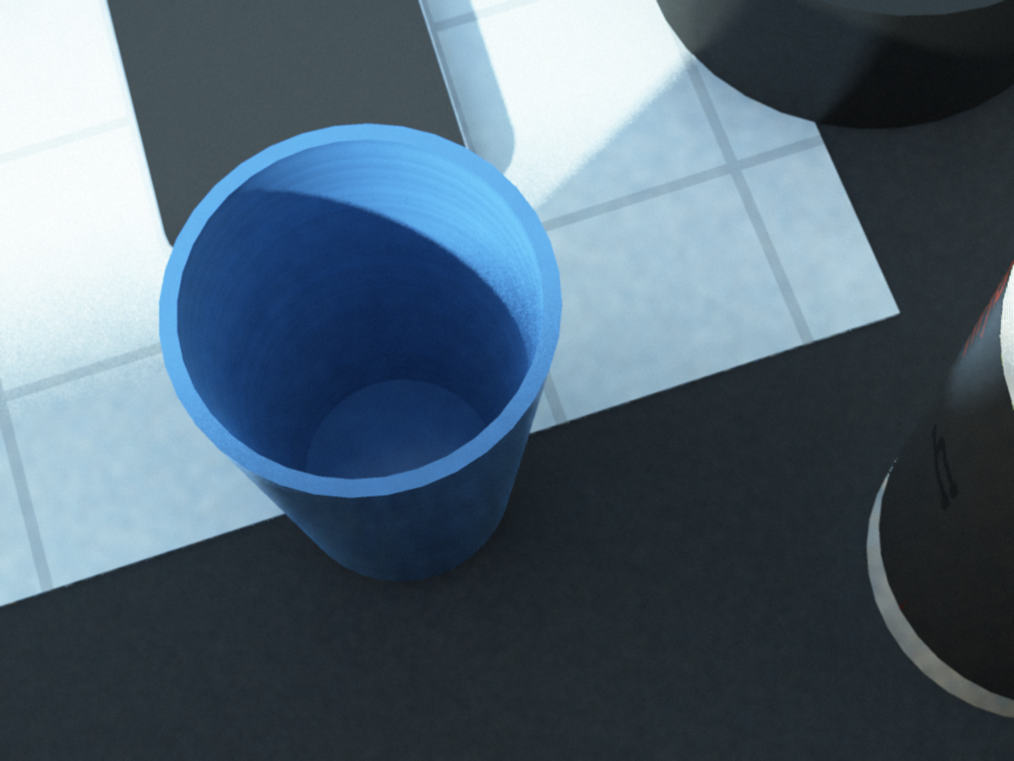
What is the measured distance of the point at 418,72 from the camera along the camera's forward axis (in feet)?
1.340

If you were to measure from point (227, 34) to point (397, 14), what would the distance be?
0.039 m

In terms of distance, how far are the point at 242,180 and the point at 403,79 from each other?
0.111 m

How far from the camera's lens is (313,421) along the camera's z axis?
1.245 ft

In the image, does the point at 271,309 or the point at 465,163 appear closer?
the point at 465,163

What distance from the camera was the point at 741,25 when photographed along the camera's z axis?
1.282 feet

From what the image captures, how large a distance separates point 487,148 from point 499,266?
0.095 meters

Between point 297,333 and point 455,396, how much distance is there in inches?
1.83

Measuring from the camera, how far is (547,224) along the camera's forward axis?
40.4 cm

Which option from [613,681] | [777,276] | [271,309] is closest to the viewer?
[271,309]

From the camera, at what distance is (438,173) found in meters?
0.311

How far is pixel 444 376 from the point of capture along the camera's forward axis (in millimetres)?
381

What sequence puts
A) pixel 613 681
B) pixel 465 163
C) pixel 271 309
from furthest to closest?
pixel 613 681
pixel 271 309
pixel 465 163

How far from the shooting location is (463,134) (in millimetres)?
403

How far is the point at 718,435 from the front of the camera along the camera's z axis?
1.269 feet

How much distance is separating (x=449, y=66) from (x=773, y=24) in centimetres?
7.8

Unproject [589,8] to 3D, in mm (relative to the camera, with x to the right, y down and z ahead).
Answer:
(19, -87, 423)

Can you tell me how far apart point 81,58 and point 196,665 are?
0.482ft

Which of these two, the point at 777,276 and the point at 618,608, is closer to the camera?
the point at 618,608

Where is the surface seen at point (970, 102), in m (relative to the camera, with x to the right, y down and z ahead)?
(0.105, -0.063, 0.408)

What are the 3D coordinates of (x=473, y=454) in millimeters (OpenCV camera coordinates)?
(-5, 12, 286)

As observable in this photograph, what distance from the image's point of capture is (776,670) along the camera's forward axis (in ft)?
1.211
